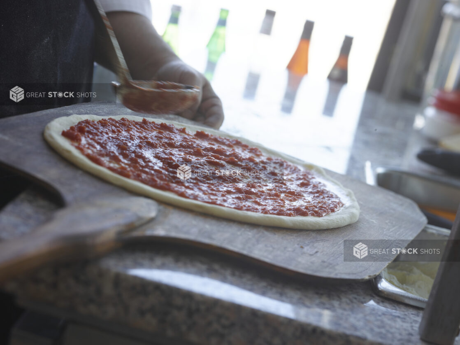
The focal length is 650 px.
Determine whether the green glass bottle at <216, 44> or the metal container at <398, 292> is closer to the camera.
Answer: The metal container
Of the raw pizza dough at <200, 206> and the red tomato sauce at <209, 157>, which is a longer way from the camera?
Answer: The red tomato sauce
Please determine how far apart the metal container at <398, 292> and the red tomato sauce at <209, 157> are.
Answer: About 24.8 cm
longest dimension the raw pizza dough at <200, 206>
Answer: About 31.8 cm
